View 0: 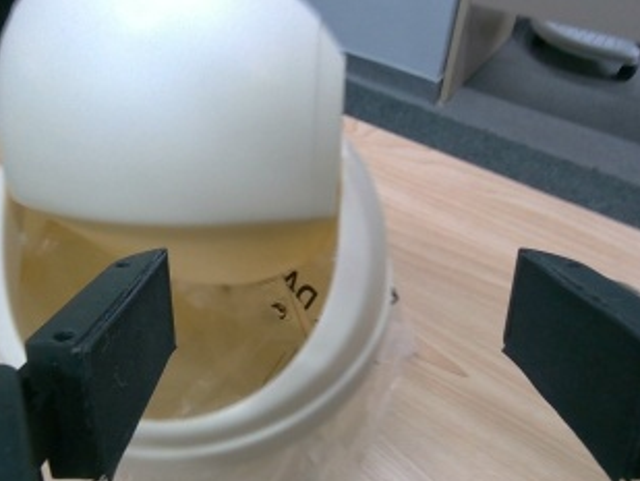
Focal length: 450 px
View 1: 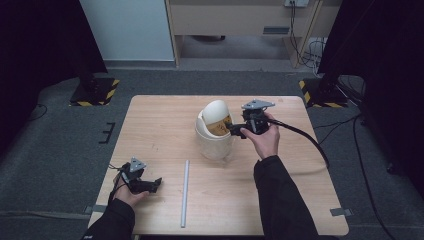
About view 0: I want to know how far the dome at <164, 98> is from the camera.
The camera is 97 millimeters from the dome at <164, 98>.
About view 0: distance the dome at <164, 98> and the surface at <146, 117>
I'd say 6 millimeters.
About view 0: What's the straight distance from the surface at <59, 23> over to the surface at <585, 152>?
That's roughly 1549 millimeters.
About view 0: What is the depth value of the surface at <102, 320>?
The depth is 67 millimeters.
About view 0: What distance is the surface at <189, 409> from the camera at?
Roughly 235 millimeters.
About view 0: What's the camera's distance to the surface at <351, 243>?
The depth is 124 millimeters.
